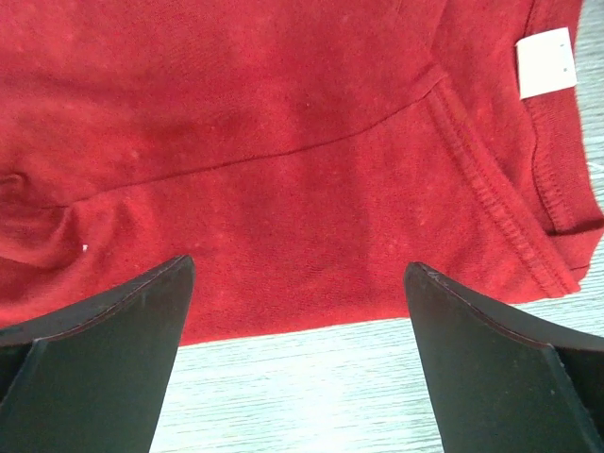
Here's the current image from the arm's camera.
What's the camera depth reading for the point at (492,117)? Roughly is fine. 18 centimetres
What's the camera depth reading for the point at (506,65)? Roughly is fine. 18 centimetres
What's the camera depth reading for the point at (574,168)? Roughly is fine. 19 centimetres
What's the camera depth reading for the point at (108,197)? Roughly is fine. 19 centimetres
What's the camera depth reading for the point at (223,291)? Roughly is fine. 20 centimetres
